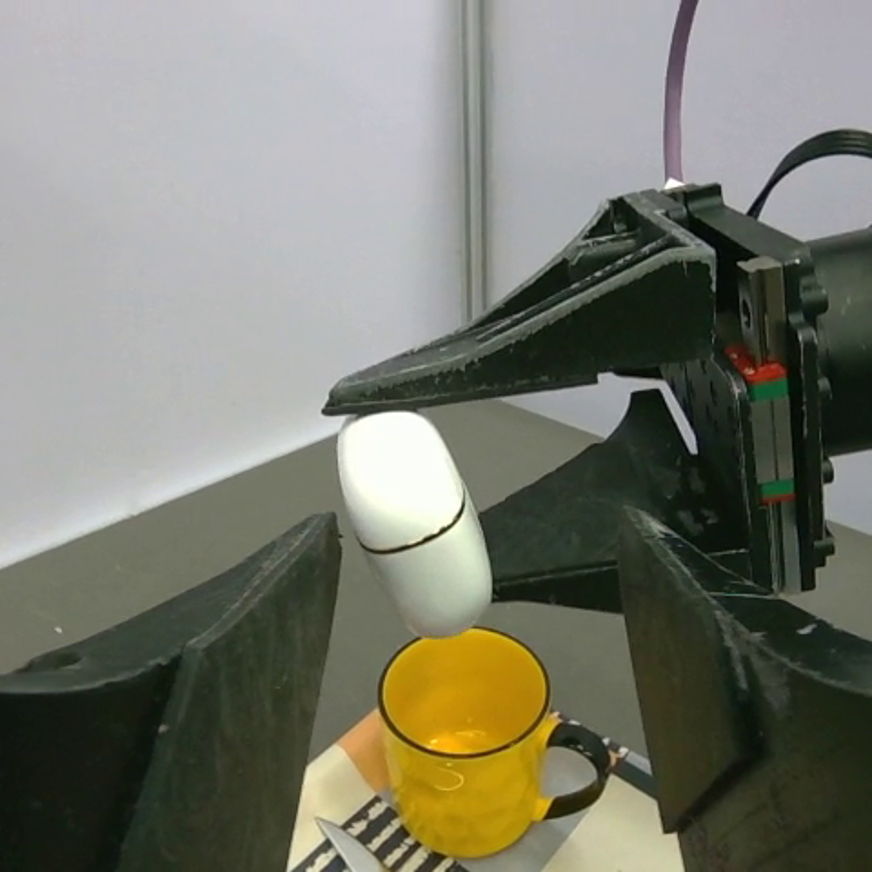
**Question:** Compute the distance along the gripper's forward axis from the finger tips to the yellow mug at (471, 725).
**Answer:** 6 centimetres

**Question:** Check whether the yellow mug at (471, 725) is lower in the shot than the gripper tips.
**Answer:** yes

